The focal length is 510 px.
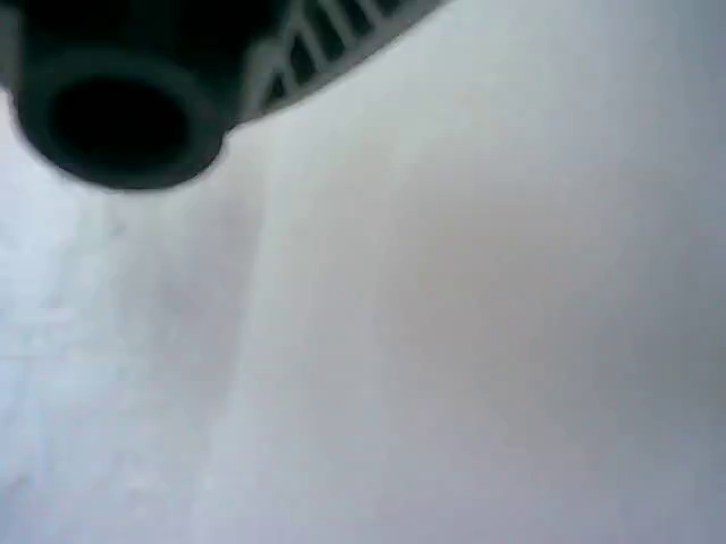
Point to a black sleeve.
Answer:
(119, 119)

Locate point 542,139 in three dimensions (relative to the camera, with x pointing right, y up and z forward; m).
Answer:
(0.066, 0.044, 0.183)

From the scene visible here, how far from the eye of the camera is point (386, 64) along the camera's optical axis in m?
0.18

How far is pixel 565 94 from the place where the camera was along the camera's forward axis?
183mm

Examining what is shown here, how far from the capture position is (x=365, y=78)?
179 millimetres

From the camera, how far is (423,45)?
0.591ft

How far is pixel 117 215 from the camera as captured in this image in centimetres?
17.5

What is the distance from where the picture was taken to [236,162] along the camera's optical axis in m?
0.18

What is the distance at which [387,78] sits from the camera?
180 millimetres

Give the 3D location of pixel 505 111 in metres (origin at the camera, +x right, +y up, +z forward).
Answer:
(0.053, 0.054, 0.183)

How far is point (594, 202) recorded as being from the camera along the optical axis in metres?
0.18
